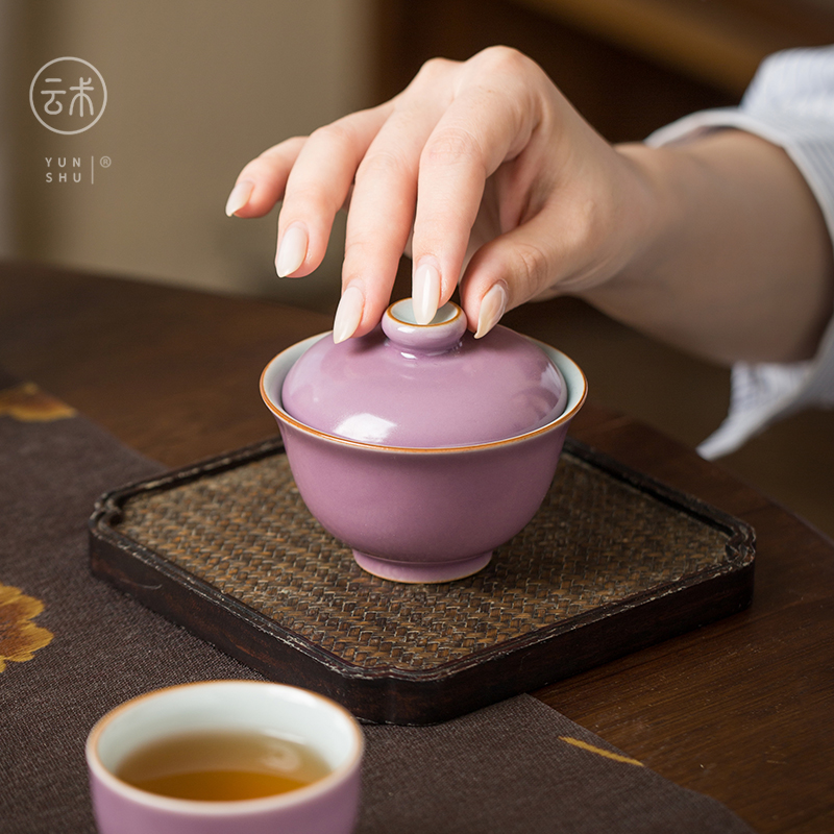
**Question:** What's the minimum gripper opening that fits around the purple tea bowl at pixel (420, 437)?
A) 85 mm
B) 41 mm
**Answer:** A

**Question:** Before I go further, how long is the dark wooden tray at pixel (439, 631)?
A) 206 mm
B) 349 mm
**Answer:** A

**Question:** how long the gaiwan lid in real life
A) 41 mm
B) 84 mm
**Answer:** B

**Question:** I'd like the distance from the camera to the purple tea bowl at pixel (420, 437).
A) 841 mm
B) 455 mm
**Answer:** B

